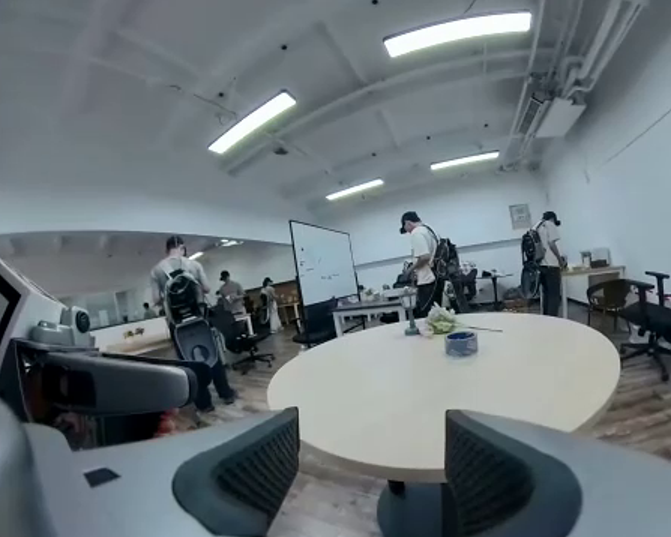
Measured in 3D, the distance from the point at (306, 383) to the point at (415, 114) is 4232 mm.
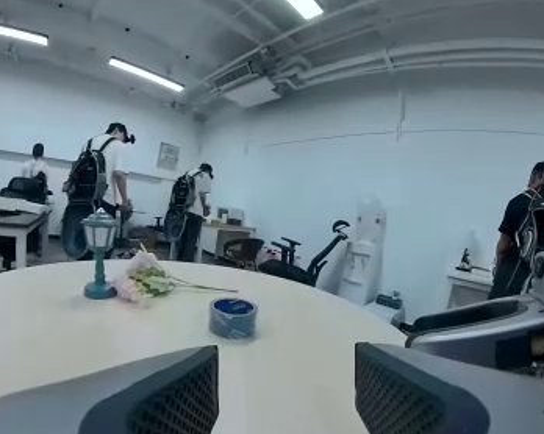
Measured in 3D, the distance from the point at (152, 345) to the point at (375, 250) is 2478 mm.
